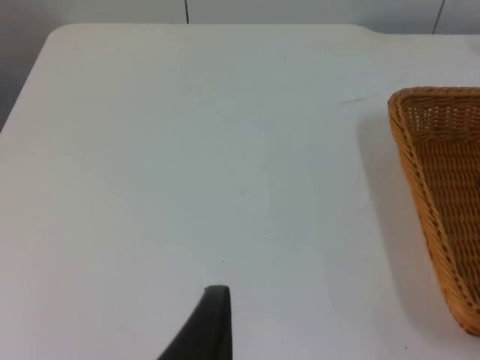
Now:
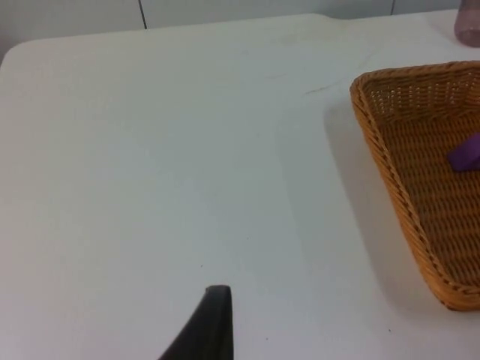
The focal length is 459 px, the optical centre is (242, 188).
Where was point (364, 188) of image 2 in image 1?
[392, 203]
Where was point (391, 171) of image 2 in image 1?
[423, 188]
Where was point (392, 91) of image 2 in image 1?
[429, 109]
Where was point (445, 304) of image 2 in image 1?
[464, 328]
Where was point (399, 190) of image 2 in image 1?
[430, 208]
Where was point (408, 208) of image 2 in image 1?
[438, 228]
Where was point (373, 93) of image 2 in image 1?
[411, 109]
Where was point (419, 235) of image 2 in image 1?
[446, 255]
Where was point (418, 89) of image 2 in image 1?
[455, 110]
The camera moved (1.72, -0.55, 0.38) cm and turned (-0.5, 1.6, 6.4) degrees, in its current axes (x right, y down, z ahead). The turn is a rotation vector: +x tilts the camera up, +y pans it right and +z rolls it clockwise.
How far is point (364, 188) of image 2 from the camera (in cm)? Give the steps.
In image 1: (392, 203)
Lens distortion: small
Corrected for the turn = (392, 203) rotated by (0.5, -1.6, -6.4) degrees = (378, 183)
Disparity in x = 378 - 364 = 14 px
Pixels from centre = 378 - 242 = 136 px
Depth = (focal length × move right - pixels from centre × move ahead) / disparity = (459 × 1.72 - 136 × 0.38) / 14 = (789.48 - 51.68) / 14 = 737.8 / 14 = 52.7 cm
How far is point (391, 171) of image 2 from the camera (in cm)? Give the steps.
In image 1: (423, 188)
Lens distortion: small
Corrected for the turn = (423, 188) rotated by (0.5, -1.6, -6.4) degrees = (407, 165)
Disparity in x = 407 - 391 = 16 px
Pixels from centre = 407 - 242 = 165 px
Depth = (focal length × move right - pixels from centre × move ahead) / disparity = (459 × 1.72 - 165 × 0.38) / 16 = (789.48 - 62.7) / 16 = 726.78 / 16 = 45.4 cm
